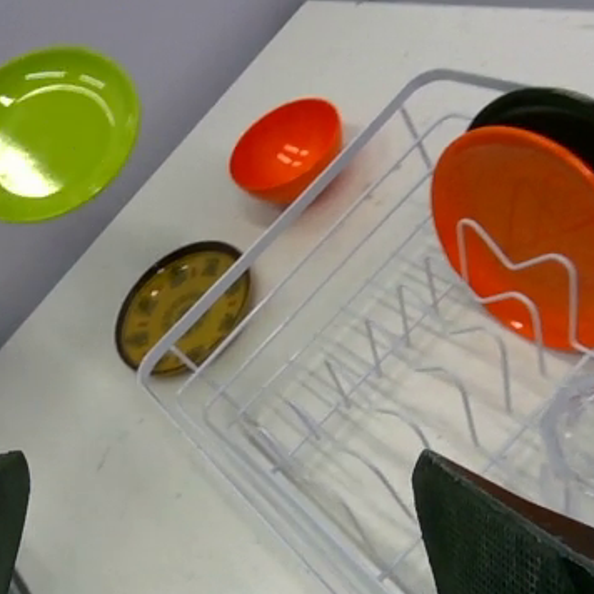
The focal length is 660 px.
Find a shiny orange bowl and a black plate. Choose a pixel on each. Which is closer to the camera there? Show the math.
Shiny orange bowl: pixel (292, 142), depth ≈ 63.2 cm
Black plate: pixel (578, 122), depth ≈ 34.4 cm
Compare the depths: 34.4 < 63.2
Closer to the camera: black plate
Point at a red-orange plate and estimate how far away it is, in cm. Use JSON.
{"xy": [503, 177], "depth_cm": 38.0}
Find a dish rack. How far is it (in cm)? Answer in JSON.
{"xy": [366, 361], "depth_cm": 50.2}
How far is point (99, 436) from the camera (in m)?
0.610
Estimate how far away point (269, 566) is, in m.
0.456
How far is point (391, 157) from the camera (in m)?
0.602
